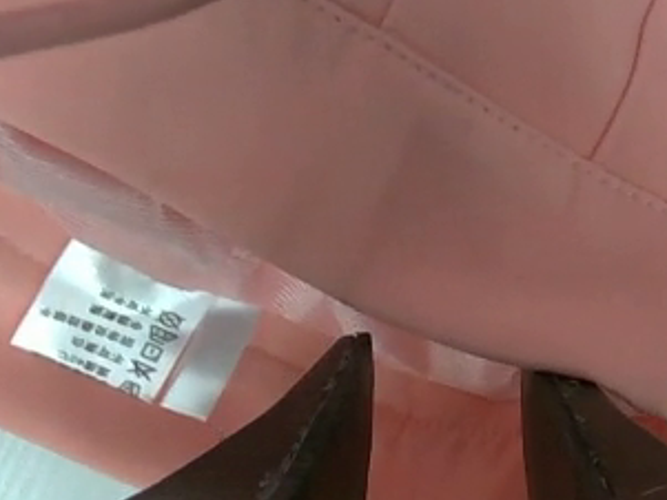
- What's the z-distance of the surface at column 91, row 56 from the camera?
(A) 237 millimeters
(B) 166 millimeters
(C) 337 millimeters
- (B)
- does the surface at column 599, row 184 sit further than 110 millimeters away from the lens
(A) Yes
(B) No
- (A)
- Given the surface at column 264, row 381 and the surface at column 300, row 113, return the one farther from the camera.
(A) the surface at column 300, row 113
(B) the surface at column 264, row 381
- (B)
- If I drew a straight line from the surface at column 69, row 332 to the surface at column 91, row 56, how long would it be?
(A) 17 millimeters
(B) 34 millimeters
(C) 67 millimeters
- (C)
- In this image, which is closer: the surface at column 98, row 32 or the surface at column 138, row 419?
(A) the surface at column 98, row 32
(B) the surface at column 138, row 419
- (A)
